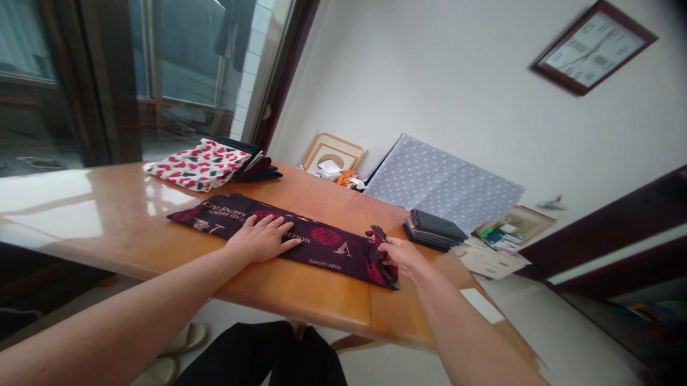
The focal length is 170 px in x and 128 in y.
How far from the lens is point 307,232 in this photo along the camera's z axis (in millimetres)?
480

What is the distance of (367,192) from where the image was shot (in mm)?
1558

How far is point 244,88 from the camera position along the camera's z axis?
1.147 metres

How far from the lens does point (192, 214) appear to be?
0.381 m

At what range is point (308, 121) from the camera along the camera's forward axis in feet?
4.925

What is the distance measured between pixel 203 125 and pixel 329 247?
6.106ft

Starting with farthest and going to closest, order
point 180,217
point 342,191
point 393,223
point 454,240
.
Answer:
1. point 342,191
2. point 393,223
3. point 454,240
4. point 180,217

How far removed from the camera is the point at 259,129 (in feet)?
4.172

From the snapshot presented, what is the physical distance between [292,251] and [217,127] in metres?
1.757

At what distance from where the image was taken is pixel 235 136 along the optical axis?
137.8 cm

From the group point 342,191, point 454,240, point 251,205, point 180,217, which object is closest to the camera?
point 180,217

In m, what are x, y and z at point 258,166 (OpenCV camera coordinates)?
(-0.327, -0.159, 0.646)

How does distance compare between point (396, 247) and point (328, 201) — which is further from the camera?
point (328, 201)

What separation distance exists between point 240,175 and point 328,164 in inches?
40.64

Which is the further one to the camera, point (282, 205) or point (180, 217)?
point (282, 205)

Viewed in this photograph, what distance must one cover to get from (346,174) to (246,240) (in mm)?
1255

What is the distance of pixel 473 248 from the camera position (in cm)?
172.9

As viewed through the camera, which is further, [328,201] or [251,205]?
[328,201]

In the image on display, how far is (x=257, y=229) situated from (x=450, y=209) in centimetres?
176.5

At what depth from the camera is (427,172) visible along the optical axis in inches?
57.73

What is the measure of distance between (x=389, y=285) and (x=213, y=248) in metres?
0.396

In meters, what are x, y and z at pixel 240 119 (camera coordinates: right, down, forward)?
(-0.789, -0.785, 1.292)

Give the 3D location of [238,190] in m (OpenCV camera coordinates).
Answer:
(-0.368, -0.035, 0.589)
